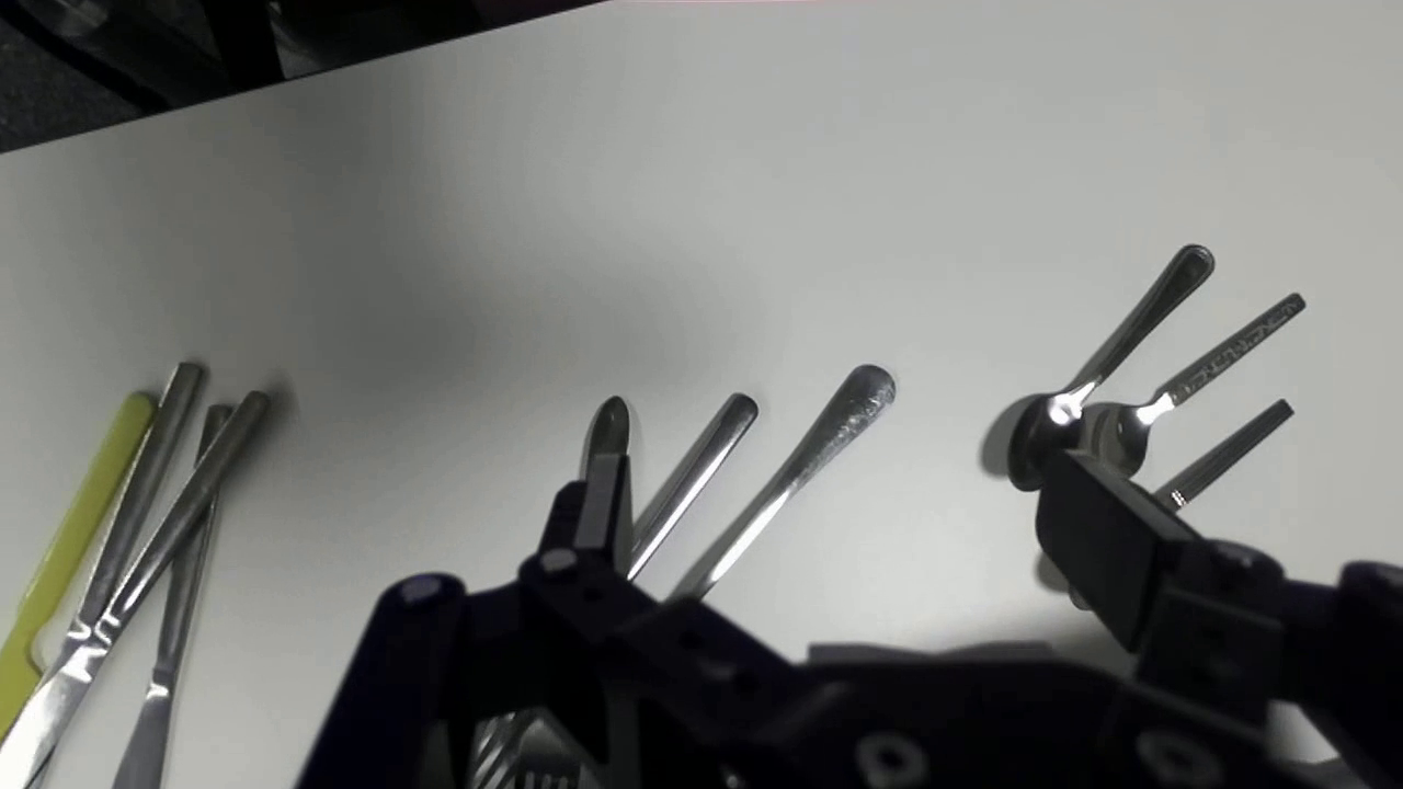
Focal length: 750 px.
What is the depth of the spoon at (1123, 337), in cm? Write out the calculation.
Actual size ≈ 13.4 cm
Endpoints: (1010, 476), (1198, 245)
Apparent size = sqrt((1198 - 1010)^2 + (476 - 245)^2) = 298 px
Distance from the camera = focal length * actual size / apparent size = 750 * 13.4 / 298 = 33.7 cm
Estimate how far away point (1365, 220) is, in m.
0.333
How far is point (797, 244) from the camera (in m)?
0.321
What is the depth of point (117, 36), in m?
0.377
